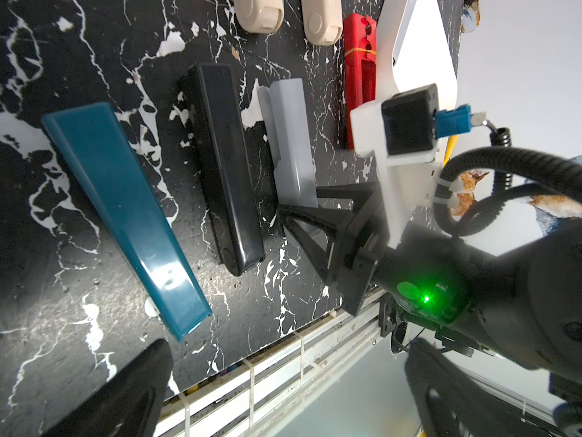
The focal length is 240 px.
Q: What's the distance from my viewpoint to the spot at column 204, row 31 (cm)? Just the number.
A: 17
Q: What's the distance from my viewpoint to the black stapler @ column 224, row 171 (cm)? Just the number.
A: 16
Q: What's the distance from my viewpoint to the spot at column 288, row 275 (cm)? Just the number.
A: 26
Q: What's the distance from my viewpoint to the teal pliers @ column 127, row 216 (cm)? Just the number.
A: 12
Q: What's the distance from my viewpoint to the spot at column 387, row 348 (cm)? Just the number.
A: 48
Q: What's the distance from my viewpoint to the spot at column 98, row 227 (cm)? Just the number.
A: 14
